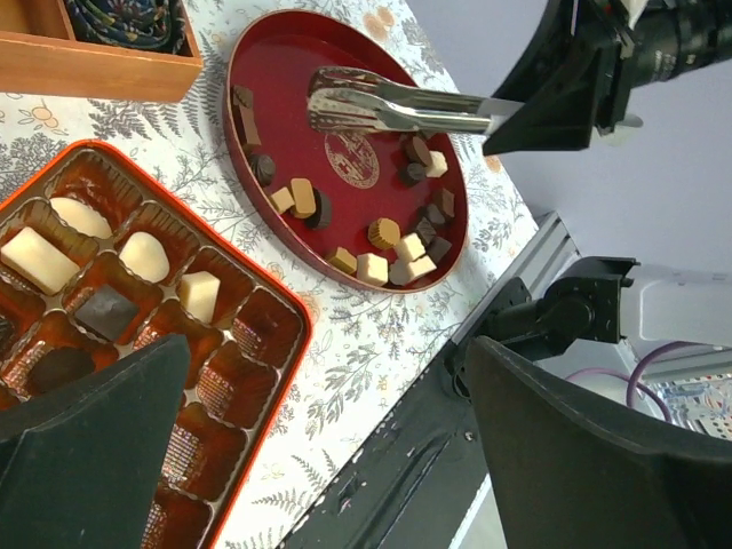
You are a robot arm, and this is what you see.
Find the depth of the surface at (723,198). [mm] 676
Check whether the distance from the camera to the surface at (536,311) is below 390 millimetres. Nope.
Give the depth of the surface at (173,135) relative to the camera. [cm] 37.0
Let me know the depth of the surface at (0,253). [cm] 23.9
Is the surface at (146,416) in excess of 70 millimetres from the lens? Yep.
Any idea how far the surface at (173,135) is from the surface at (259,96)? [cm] 10.1
